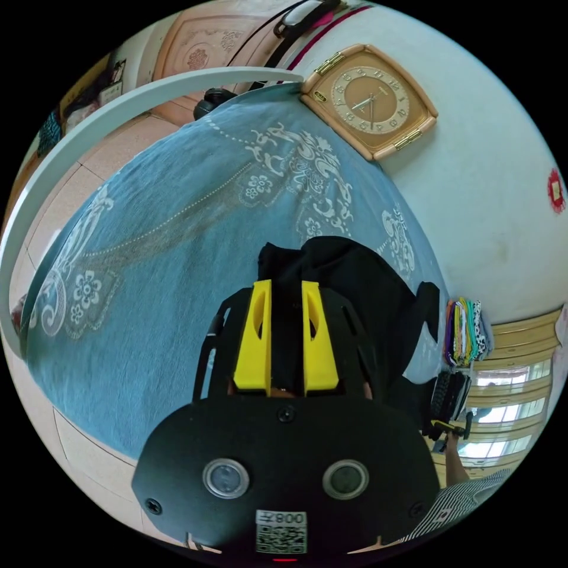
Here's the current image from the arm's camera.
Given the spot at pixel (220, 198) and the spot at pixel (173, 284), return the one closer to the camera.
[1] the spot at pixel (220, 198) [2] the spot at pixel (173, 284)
2
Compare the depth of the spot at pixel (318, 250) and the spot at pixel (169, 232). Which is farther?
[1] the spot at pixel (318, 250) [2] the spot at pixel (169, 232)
1
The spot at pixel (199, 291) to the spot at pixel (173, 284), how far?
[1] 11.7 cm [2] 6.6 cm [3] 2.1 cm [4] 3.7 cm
4
